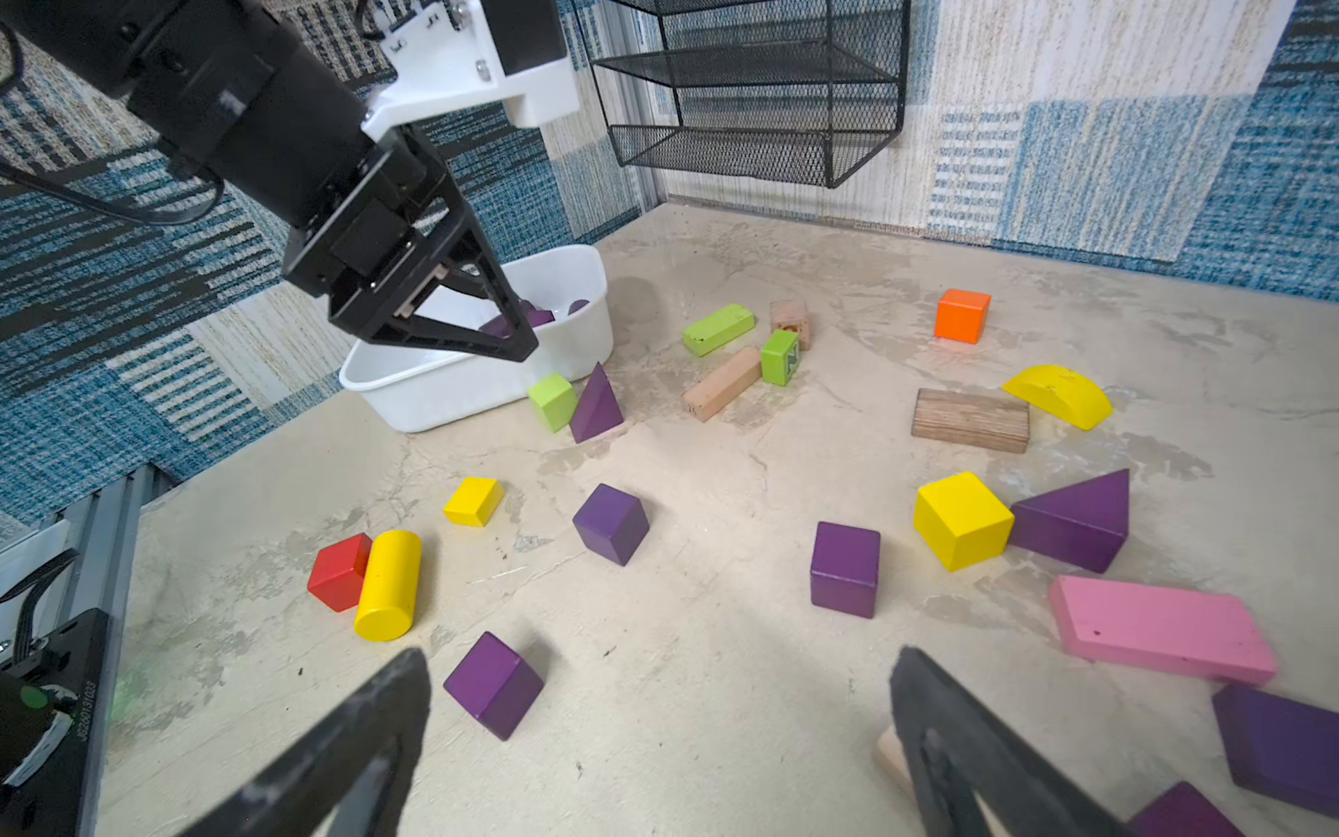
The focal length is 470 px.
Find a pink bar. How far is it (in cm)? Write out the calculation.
Position in the image: (1183, 632)
Edge pixels: (1158, 669), (1169, 588)
Size in the image = √((1169 - 1158)² + (669 - 588)²) = 82 px
Real size ≈ 3.2 cm
Depth = focal length · real size / size in the image = 470 · 3.2 / 82 = 18.3 cm
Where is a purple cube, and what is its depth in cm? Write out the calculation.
Position in the image: (490, 684)
Edge pixels: (463, 659), (526, 711)
Size in the image = √((526 - 463)² + (711 - 659)²) = 82 px
Real size ≈ 4.0 cm
Depth = focal length · real size / size in the image = 470 · 4.0 / 82 = 22.9 cm
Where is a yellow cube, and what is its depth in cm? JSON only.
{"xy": [964, 521], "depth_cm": 22.5}
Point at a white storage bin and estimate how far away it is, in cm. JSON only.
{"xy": [425, 388], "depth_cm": 39.5}
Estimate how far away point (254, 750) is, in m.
0.256
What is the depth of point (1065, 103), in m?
0.383
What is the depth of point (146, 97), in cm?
15.0
